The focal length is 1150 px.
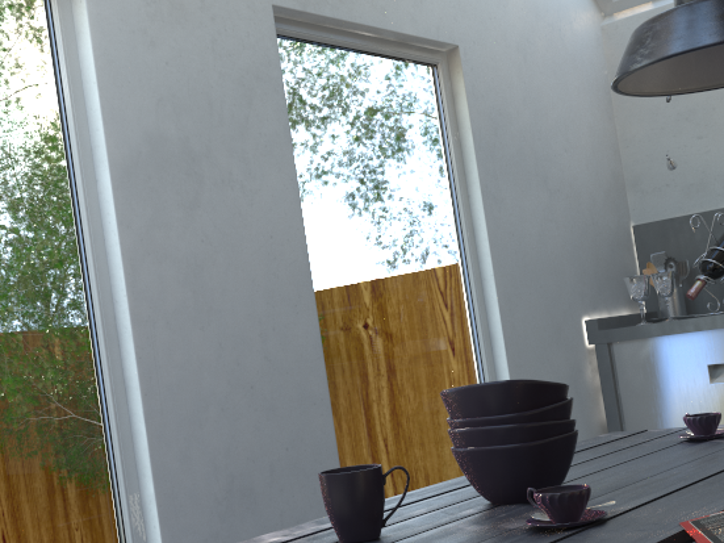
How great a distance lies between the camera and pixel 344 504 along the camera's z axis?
68.3 inches

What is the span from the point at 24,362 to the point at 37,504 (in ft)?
1.07

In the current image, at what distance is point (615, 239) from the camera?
488cm

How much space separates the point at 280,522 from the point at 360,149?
1.28 m

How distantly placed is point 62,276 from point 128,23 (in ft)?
2.23

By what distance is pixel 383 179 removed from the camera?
3797mm

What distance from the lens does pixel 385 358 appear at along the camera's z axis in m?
3.65

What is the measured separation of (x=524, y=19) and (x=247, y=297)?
2.04m

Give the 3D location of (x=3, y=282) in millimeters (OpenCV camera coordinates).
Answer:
(-826, 25, 2619)

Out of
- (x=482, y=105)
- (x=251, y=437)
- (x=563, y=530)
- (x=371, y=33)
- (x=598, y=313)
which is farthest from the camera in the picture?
(x=598, y=313)

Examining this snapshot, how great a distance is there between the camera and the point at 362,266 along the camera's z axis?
3635 mm

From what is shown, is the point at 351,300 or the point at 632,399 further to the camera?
the point at 632,399

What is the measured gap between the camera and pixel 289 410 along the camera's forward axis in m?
3.16

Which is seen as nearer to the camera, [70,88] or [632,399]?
[70,88]

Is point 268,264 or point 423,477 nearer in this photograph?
point 268,264

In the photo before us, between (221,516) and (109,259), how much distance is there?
2.31 feet

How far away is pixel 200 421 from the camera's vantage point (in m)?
2.89

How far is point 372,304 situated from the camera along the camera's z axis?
3643mm

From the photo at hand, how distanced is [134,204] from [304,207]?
2.40 feet

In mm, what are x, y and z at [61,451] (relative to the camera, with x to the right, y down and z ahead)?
(-712, 423, 2663)

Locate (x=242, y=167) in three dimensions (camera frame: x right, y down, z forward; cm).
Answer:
(-33, -28, 317)

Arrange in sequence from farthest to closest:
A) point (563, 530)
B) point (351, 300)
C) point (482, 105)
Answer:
point (482, 105) → point (351, 300) → point (563, 530)

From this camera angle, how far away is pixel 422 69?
4081 millimetres
